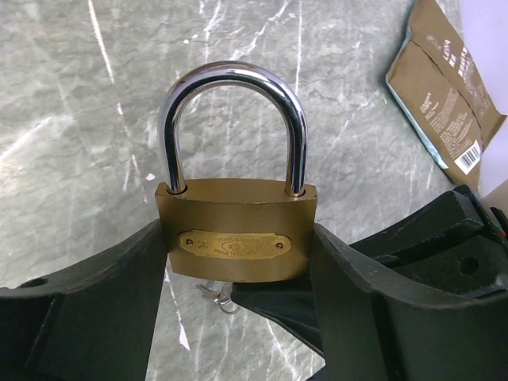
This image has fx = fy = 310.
Measured from the camera, the big brass padlock is 128 mm away.
To grasp the big brass padlock, the gripper must open about 52 mm.
